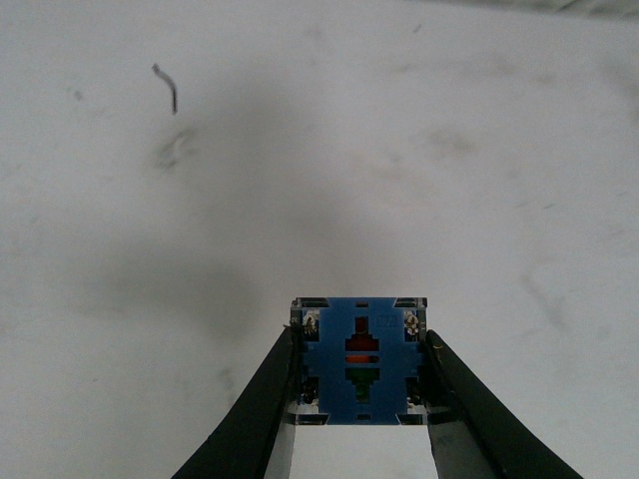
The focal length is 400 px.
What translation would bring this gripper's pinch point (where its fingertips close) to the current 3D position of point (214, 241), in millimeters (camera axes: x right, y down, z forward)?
(-65, -23, 109)

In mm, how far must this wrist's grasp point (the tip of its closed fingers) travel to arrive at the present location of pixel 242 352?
111

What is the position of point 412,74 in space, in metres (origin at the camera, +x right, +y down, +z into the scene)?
(0.064, -0.118, 0.275)

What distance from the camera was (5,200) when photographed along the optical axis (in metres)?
0.195

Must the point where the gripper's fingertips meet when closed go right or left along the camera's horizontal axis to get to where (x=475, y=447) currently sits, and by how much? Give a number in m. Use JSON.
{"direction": "right", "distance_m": 0.019}

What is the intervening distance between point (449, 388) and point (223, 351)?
0.140m

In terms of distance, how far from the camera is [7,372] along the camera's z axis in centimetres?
17.4

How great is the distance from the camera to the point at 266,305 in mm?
206

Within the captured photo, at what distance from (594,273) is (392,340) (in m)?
0.229

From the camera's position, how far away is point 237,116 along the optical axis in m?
0.236

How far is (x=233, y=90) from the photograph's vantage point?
24.1 centimetres

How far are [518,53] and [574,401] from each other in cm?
25.0

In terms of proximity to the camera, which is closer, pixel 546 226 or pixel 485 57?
pixel 546 226

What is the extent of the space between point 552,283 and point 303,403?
21.6 centimetres

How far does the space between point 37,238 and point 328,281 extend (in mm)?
147

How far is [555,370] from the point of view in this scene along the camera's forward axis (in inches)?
9.07

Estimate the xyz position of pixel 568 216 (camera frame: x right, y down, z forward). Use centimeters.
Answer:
(16.7, -2.0, 26.6)

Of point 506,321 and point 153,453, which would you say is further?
point 506,321

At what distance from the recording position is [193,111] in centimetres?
23.1

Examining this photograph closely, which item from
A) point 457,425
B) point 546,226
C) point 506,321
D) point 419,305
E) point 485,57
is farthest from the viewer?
point 485,57

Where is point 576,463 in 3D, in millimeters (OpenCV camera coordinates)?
(141, 120, 217)

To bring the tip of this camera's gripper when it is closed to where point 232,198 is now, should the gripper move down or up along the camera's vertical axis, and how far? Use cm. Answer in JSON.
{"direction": "up", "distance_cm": 4.7}

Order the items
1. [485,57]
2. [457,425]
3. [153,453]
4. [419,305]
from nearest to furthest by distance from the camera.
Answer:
[457,425]
[419,305]
[153,453]
[485,57]

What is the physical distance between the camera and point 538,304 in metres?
0.241

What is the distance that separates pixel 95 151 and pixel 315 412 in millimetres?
192

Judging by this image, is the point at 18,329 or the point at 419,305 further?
the point at 18,329

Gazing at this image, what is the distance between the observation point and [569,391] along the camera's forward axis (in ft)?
0.750
